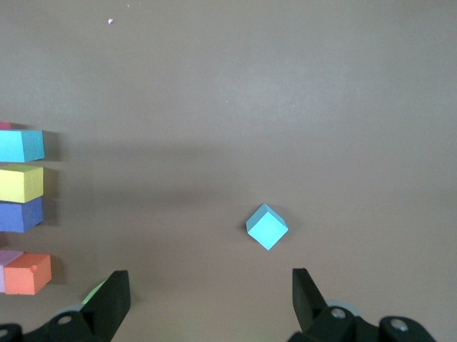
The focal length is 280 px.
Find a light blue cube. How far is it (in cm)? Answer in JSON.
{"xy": [267, 227], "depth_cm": 55.7}
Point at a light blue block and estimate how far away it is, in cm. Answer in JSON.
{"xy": [21, 146], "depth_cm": 51.1}
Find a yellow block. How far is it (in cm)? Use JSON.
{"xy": [21, 181], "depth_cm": 53.0}
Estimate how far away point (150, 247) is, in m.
0.622
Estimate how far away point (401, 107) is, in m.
0.570
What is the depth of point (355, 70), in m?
0.555
